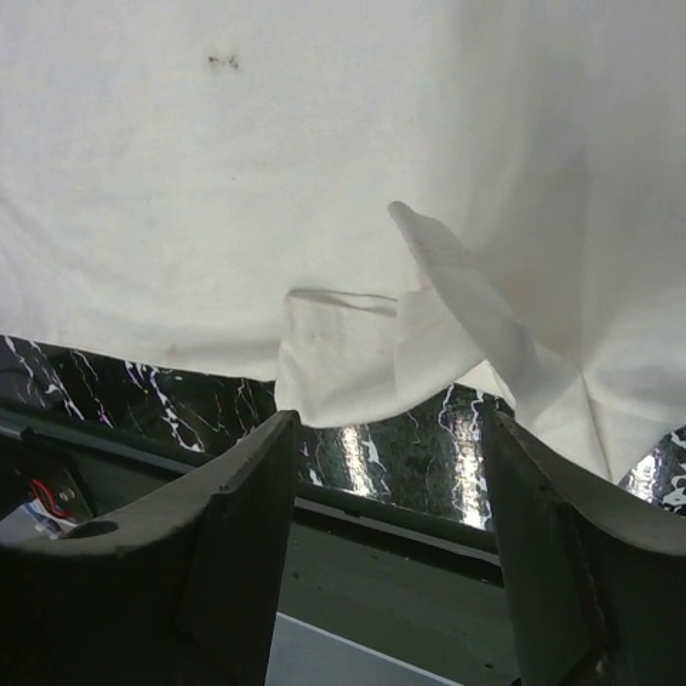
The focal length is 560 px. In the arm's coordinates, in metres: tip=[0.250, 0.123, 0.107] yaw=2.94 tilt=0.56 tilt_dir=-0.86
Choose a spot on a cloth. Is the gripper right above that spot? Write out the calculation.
Cloth: at (166, 175)
Spot straight below the gripper: (441, 356)
Gap right in the picture ≈ -0.167 m
Gap up in the picture ≈ 0.027 m
Picture right, in the arm's axes = (cos(yaw), sin(yaw)) = (cos(2.94), sin(2.94)) = (-0.980, 0.200)
Picture up, in the arm's axes = (-sin(yaw), cos(yaw)) = (-0.200, -0.980)
Move = gap right × picture right + gap up × picture up = -0.167 × (-0.980, 0.200) + 0.027 × (-0.200, -0.980) = (0.158, -0.060) m
Goal = tip + move = (0.250, 0.123) + (0.158, -0.060) = (0.408, 0.063) m
Distance to move = √(0.158² + (-0.060)²) = 0.169 m
Lined up (within 0.02 m)? 0.169 ≥ 0.02, so no
